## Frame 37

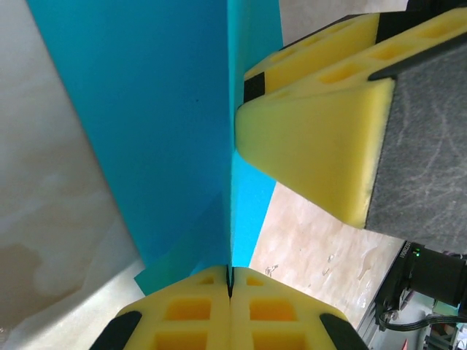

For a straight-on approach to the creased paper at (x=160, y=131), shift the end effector 2.2 cm to the left and 4.5 cm up.
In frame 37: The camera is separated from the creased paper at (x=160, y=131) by 9.1 cm.
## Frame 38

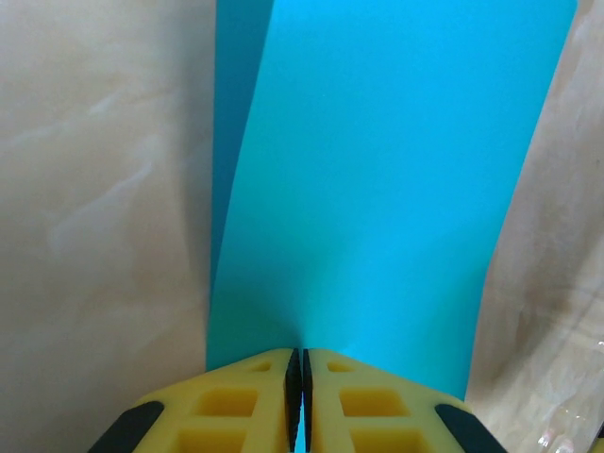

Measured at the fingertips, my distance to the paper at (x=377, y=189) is 5.0 cm.
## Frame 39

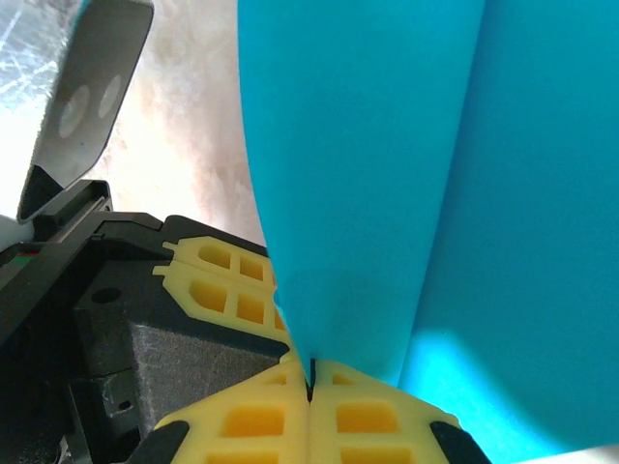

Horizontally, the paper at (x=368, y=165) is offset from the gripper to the right.
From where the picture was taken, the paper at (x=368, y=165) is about 7.4 cm away.
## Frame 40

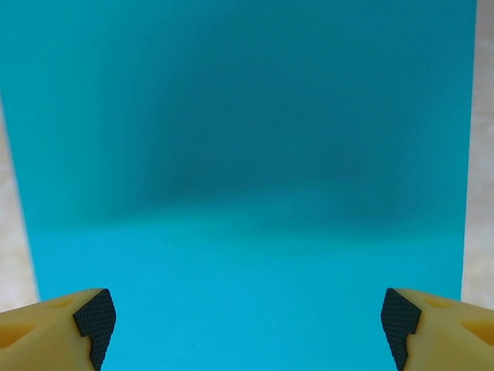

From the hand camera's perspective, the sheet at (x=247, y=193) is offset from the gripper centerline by 1.3 cm up.
